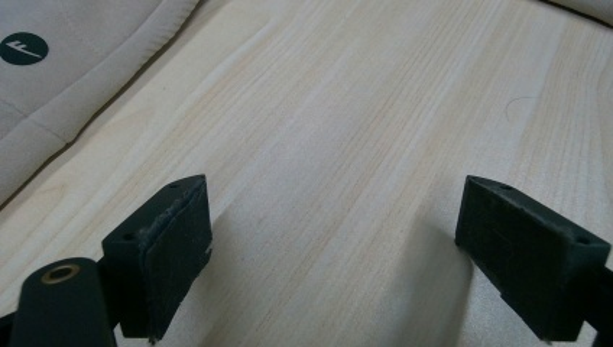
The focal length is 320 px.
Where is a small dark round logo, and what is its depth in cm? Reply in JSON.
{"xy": [23, 48], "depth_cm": 11.8}
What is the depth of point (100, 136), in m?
0.124
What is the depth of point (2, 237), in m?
0.105
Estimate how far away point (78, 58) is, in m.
0.128
